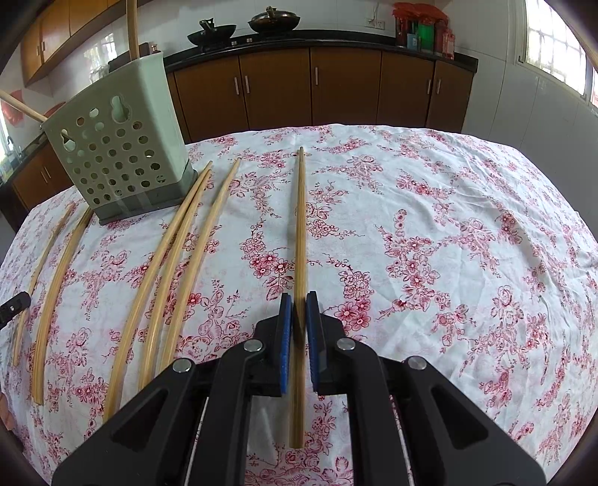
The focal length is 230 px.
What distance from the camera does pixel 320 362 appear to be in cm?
7.3

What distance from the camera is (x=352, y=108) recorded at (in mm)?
1151

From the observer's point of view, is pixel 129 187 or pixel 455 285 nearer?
pixel 455 285

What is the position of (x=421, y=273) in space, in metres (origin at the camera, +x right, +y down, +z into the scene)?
(0.080, 0.020, 0.135)

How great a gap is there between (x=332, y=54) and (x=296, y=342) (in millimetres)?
1311

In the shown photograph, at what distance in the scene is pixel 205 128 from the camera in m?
1.145

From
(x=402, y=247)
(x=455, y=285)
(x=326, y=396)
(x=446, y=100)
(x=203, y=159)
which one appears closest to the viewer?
(x=326, y=396)

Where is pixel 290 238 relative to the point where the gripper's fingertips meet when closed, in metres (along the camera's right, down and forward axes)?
(-0.007, -0.040, 0.031)

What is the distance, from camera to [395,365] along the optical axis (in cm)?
7.0

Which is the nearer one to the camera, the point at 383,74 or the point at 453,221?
the point at 453,221

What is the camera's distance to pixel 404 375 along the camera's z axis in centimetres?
6.1

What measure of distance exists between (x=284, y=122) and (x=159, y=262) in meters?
1.260

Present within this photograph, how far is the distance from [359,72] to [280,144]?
1145 millimetres

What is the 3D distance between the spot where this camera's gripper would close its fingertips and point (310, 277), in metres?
0.019

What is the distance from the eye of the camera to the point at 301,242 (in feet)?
0.504

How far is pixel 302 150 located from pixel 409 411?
24.8cm

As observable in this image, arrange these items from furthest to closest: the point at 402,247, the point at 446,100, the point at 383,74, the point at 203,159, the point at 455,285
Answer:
1. the point at 446,100
2. the point at 383,74
3. the point at 203,159
4. the point at 402,247
5. the point at 455,285

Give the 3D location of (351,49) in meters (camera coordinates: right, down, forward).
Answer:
(0.280, -1.021, 0.872)

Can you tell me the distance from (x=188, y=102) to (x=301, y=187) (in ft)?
4.086

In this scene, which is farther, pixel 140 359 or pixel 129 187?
pixel 129 187

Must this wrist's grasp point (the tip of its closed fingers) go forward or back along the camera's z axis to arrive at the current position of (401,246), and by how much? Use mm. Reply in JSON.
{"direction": "forward", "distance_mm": 21}

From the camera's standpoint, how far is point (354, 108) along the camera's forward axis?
3.791ft

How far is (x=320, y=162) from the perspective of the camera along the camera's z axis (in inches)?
8.93

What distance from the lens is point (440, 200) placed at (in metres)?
0.185

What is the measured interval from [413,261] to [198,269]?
0.146m

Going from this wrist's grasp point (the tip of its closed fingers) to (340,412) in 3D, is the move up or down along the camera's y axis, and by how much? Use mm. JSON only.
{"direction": "down", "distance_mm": 45}

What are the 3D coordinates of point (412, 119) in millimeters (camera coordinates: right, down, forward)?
(729, -792, 1203)
